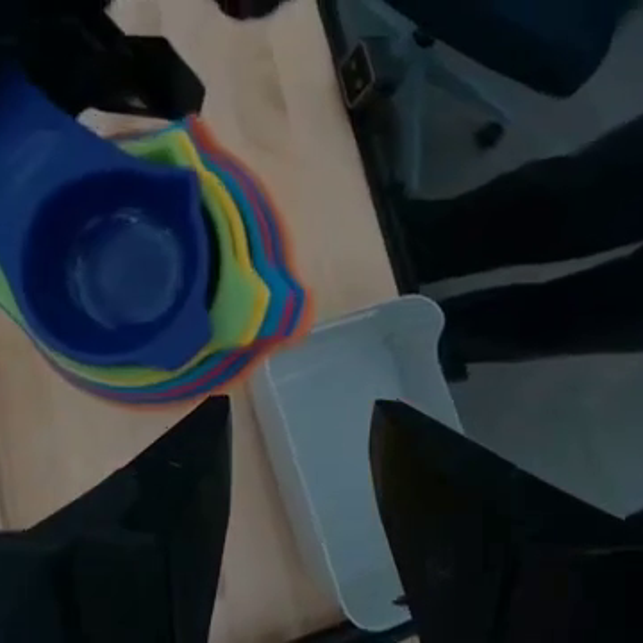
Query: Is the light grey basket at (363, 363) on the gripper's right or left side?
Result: The answer is right.
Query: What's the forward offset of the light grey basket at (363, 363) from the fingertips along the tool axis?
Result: 33.3 centimetres forward.
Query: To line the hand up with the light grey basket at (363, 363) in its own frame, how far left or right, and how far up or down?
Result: Move 7.4 centimetres right and 13.2 centimetres down.
